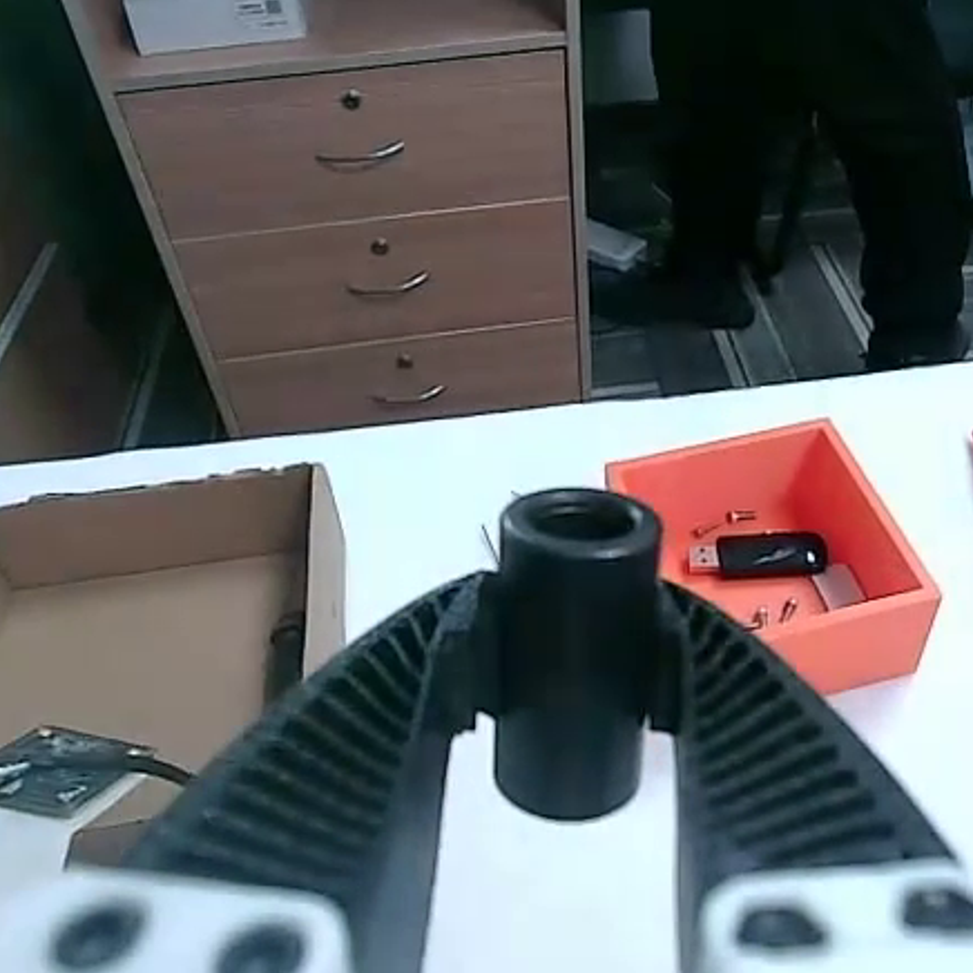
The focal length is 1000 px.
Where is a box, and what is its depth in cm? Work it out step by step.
Position in the image: (793, 474)
Endpoints: (713, 444), (865, 683)
Span in pixels = sqrt((865 - 713)^2 + (683 - 444)^2) = 283 px
True span: about 11.2 cm
Distance from the camera = focal length * true span / span in pixels = 1000 * 11.2 / 283 = 39.6 cm
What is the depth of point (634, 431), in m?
0.495
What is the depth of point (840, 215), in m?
1.766
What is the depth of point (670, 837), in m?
0.353
